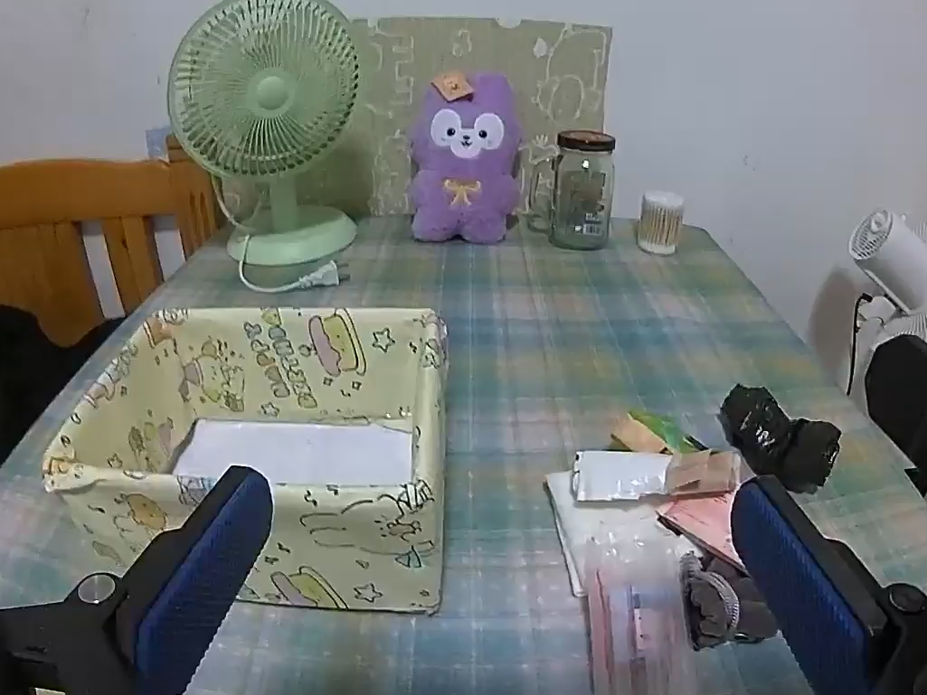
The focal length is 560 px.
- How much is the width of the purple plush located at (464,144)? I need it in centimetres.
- My estimate is 12.8 centimetres.
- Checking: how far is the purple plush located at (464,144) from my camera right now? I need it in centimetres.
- I'd estimate 66.4 centimetres.
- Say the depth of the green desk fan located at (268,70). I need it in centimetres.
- 49.7 centimetres, roughly.
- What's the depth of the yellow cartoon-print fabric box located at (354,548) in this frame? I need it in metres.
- Approximately 0.226 metres.
